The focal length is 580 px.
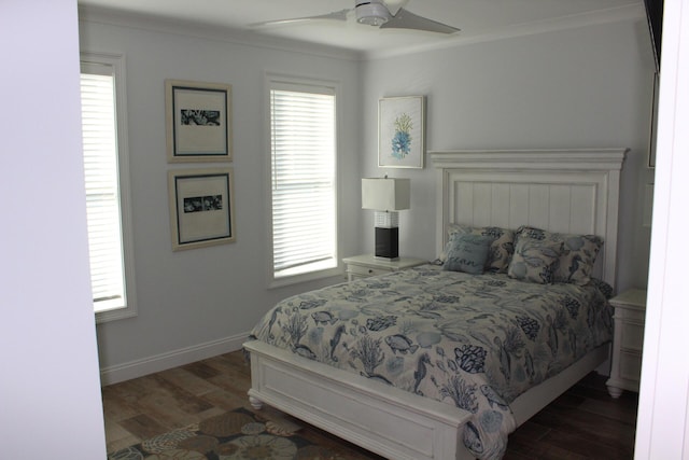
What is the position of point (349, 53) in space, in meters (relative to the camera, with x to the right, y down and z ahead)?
(0.05, -1.68, 5.52)

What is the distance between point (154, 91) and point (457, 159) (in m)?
2.47

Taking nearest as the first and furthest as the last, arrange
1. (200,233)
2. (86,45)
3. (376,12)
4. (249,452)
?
1. (376,12)
2. (249,452)
3. (86,45)
4. (200,233)

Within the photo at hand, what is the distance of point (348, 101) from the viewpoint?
5641 millimetres

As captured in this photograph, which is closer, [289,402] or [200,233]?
[289,402]

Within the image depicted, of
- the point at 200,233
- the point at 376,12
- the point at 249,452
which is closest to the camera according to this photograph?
the point at 376,12

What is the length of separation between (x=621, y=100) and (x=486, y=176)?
1138 millimetres

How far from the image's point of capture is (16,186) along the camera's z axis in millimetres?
480

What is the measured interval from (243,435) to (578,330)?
214cm

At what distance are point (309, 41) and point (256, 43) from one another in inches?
19.7

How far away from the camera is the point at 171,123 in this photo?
426 centimetres

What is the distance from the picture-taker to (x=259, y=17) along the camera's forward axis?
162 inches

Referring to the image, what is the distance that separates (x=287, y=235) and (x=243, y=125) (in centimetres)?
108

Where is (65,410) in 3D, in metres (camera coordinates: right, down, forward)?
(-0.26, 0.17, 0.54)

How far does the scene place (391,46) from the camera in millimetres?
5289

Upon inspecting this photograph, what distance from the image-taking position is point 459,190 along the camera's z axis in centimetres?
495

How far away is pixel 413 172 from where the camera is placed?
5371mm

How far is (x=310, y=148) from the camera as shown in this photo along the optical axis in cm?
536

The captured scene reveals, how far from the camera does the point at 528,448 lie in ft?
10.3

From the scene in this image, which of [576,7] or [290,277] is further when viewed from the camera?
[290,277]

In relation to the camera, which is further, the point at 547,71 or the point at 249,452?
the point at 547,71

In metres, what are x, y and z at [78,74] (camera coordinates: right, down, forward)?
(-0.24, -0.14, 0.53)

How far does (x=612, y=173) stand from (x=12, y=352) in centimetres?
417
